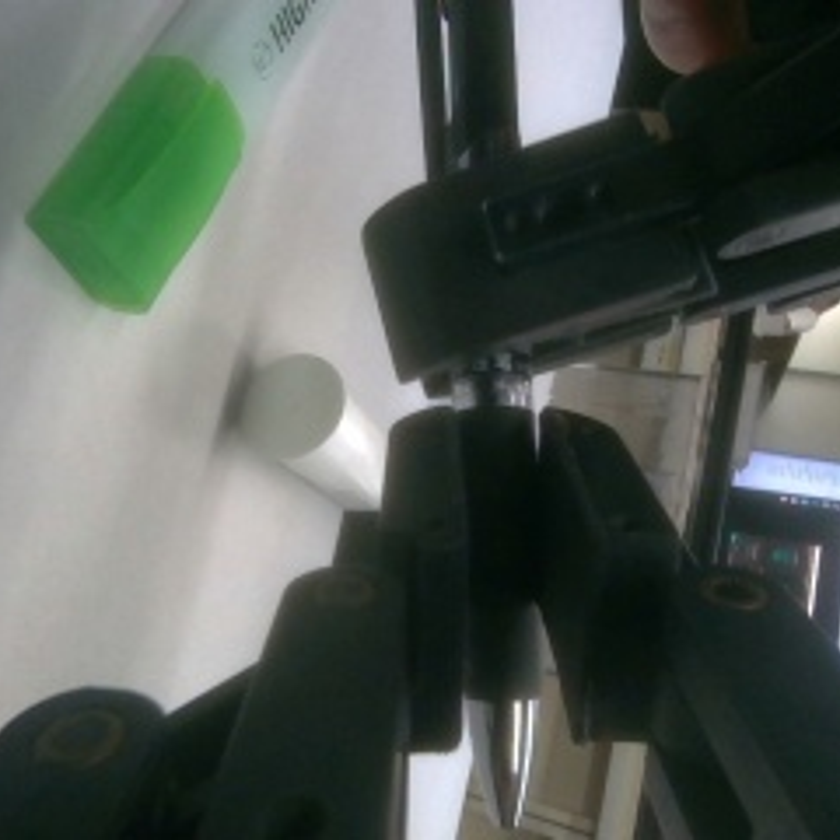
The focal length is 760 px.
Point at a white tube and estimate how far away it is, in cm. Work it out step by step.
Pixel: (302, 425)
Opposite edges: (295, 472), (345, 395)
Size in pixels = sqrt((345 - 295)^2 + (472 - 395)^2) = 92 px
True size ≈ 2.2 cm
Depth = focal length * true size / size in pixels = 760 * 2.2 / 92 = 18.2 cm
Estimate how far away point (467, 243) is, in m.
0.081
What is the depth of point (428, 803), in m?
0.393
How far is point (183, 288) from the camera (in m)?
0.159
